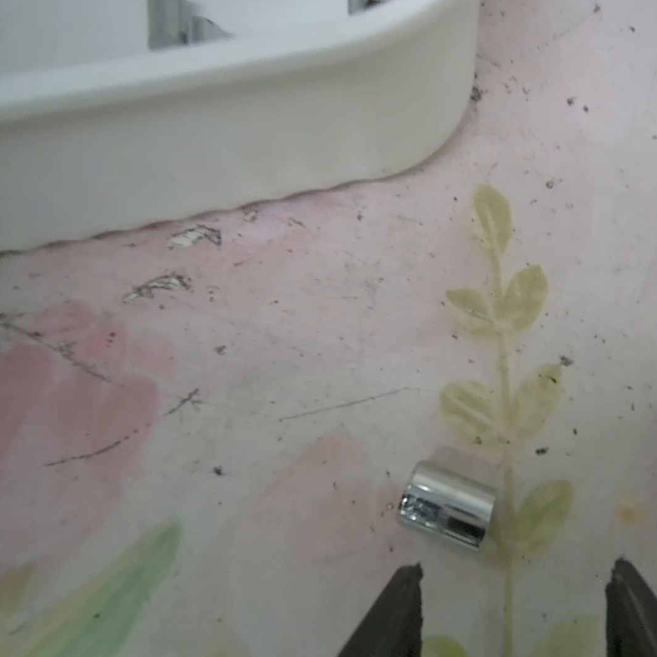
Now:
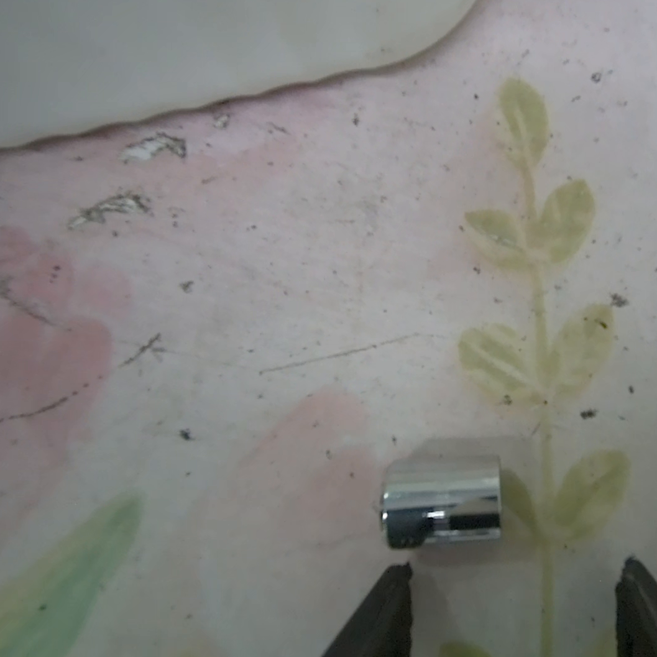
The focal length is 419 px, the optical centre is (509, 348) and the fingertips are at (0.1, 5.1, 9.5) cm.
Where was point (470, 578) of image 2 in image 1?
[448, 583]
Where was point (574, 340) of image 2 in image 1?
[530, 392]
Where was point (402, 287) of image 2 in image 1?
[395, 350]
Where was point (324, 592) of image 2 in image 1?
[331, 597]
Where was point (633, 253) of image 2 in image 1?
[577, 324]
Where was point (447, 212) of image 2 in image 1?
[432, 290]
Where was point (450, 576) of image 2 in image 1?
[433, 582]
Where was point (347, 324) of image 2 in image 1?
[351, 380]
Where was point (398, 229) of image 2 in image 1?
[392, 304]
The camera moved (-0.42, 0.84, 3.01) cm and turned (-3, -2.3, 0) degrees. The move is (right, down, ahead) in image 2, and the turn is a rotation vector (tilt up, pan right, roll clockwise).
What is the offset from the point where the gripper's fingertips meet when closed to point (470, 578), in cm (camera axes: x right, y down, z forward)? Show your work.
Match in image 1: (448, 583)
Lens distortion: small, but non-square pixels can throw off triangulation
Depth by eye ≈ 10.0 cm
Right of the camera ≈ -0.9 cm
Down from the camera ≈ 5.1 cm
From the fingertips = (right, down, depth) − fingertips = (-0.9, 5.1, 10.0) − (0.1, 5.1, 9.5) = (-1.0, 0.0, 0.5) cm
Is that point where the fingertips would close? yes
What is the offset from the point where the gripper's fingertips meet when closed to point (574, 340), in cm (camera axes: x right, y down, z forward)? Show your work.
Match in image 1: (530, 392)
Lens distortion: small, but non-square pixels can throw off triangulation
Depth by eye ≈ 10.8 cm
Right of the camera = (x − centre x) × depth ÷ focal length = (574 − 509) × 10.8 ÷ 419 = 1.7 cm
Down from the camera = (y − centre y) × depth ÷ focal length = (340 − 348) × 10.8 ÷ 419 = -0.2 cm
From the fingertips = (right, down, depth) − fingertips = (1.7, -0.2, 10.8) − (0.1, 5.1, 9.5) = (1.6, -5.3, 1.3) cm
Is that point where the fingertips would close? no
